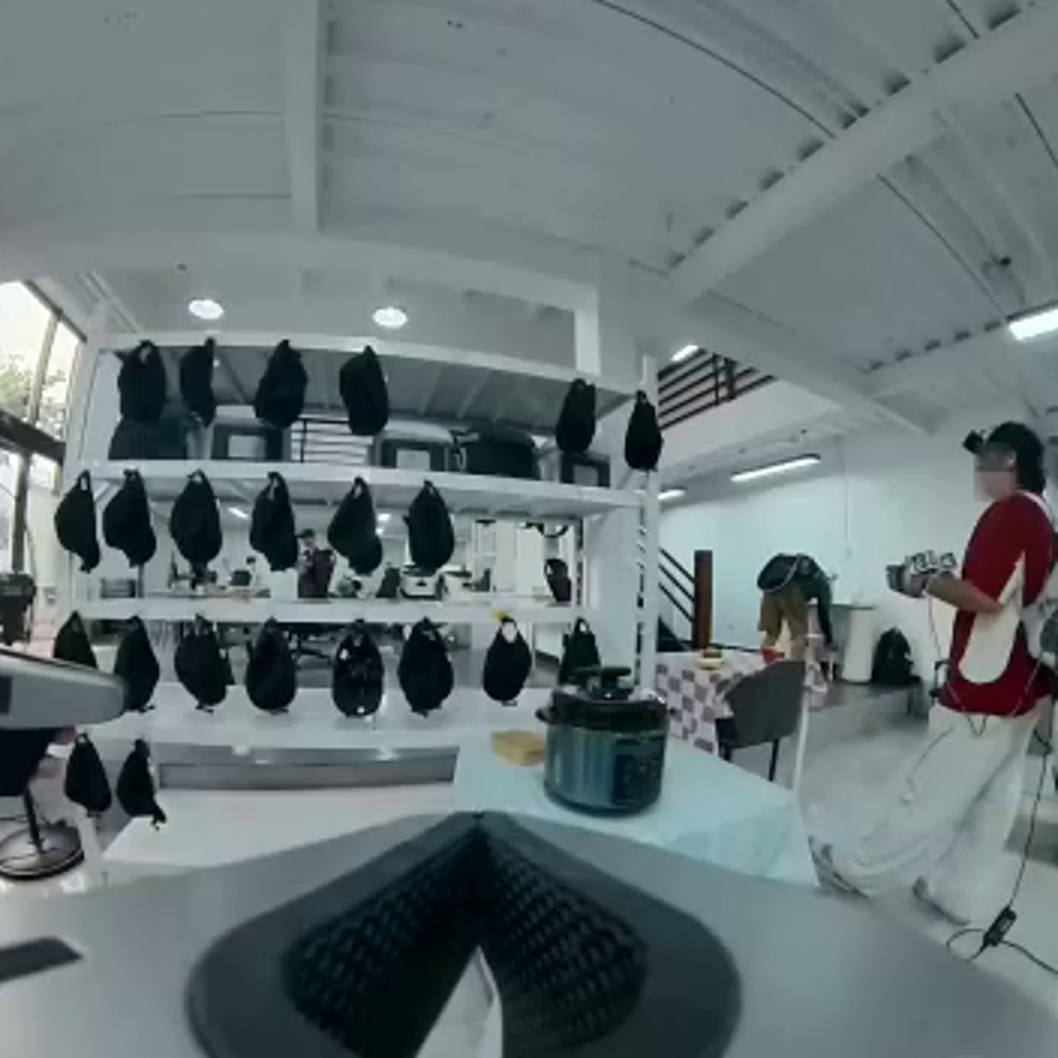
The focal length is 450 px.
**Question:** How far into the scene is the pot at x=605, y=725, counting from the camera, in m? Digits only.
**Answer:** 0.823

**Question:** How about the pot at x=605, y=725, does it exceed 0.52 m across? Return a boolean.
**Answer:** False

